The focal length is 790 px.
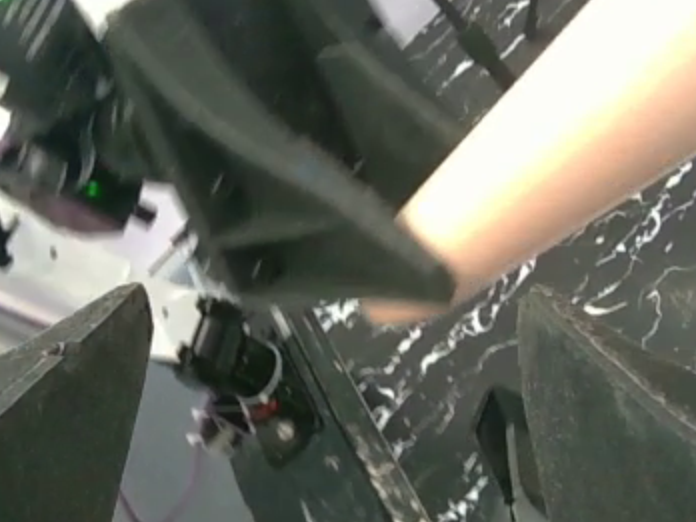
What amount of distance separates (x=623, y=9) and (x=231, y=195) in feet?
0.470

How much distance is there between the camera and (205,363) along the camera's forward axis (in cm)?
73.0

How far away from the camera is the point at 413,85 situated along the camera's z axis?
23.4 centimetres

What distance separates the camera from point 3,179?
379 millimetres

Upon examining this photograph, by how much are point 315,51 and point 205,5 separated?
40 mm

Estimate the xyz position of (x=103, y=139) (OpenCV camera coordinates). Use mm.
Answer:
(-103, -51, 325)

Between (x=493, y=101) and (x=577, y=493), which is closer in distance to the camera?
(x=577, y=493)

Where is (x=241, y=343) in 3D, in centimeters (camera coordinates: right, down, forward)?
(-10.5, 7.9, 77.4)

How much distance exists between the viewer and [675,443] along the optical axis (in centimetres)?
8.1

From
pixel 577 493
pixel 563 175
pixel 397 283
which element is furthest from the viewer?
pixel 397 283

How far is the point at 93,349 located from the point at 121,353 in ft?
0.047

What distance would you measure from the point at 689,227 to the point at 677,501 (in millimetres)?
593

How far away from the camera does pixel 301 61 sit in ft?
0.839

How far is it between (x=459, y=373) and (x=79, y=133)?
17.68 inches

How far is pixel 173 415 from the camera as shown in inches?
36.01

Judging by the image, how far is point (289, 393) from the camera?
0.803m

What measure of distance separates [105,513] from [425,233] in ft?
0.347

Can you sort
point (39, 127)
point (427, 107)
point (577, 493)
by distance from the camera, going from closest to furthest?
1. point (577, 493)
2. point (427, 107)
3. point (39, 127)

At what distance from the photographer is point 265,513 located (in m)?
0.766

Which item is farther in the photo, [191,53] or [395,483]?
[395,483]

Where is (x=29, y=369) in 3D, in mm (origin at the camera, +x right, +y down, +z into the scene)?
(-40, 13, 99)

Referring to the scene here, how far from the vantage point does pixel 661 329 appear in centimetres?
60.1

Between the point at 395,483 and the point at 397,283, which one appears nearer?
the point at 397,283
